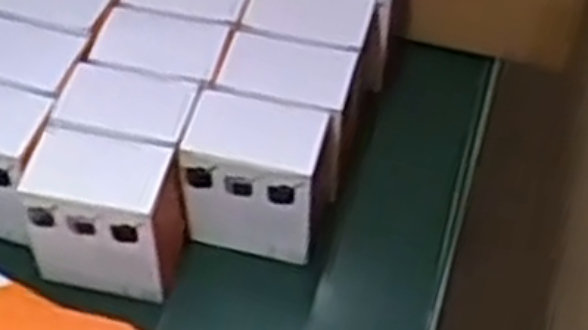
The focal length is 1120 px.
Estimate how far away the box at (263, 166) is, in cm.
83.9
